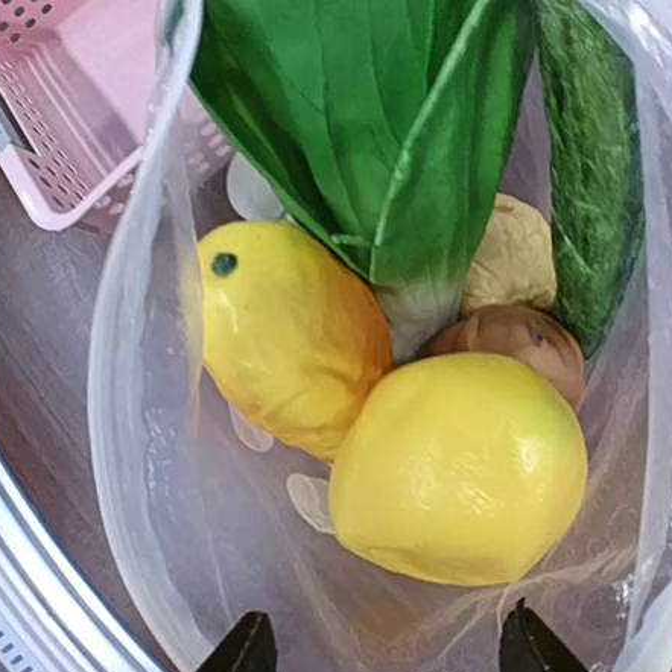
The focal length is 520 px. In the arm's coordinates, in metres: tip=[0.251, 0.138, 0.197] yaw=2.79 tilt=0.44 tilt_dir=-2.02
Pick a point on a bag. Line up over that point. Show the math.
Bag: at (380, 649)
Going straight down, the gripper lands at: (371, 469)
Error right in the image ≈ 0.004 m
Error up in the image ≈ -0.118 m
Image right, in the arm's axes = (cos(yaw), sin(yaw)) = (cos(2.79), sin(2.79)) = (-0.939, 0.344)
Image up, in the arm's axes = (-sin(yaw), cos(yaw)) = (-0.344, -0.939)
Move = error right × image right + error up × image up = 0.004 × (-0.939, 0.344) + (-0.118) × (-0.344, -0.939) = (0.037, 0.112) m
New position = tip + move = (0.251, 0.138) + (0.037, 0.112) = (0.288, 0.250) m
Distance to move = √(0.037² + 0.112²) = 0.118 m
Lined up already (within 0.02 m)? 0.118 ≥ 0.02, so no
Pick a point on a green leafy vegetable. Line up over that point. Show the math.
Green leafy vegetable: at (374, 110)
Going straight down, the gripper lands at: (371, 469)
Error right in the image ≈ -0.001 m
Error up in the image ≈ 0.113 m
Image right, in the arm's axes = (cos(yaw), sin(yaw)) = (cos(2.79), sin(2.79)) = (-0.939, 0.344)
Image up, in the arm's axes = (-sin(yaw), cos(yaw)) = (-0.344, -0.939)
Move = error right × image right + error up × image up = -0.001 × (-0.939, 0.344) + 0.113 × (-0.344, -0.939) = (-0.038, -0.106) m
New position = tip + move = (0.251, 0.138) + (-0.038, -0.106) = (0.213, 0.032) m
Distance to move = √((-0.038)² + (-0.106)²) = 0.113 m
Lined up already (within 0.02 m)? 0.113 ≥ 0.02, so no
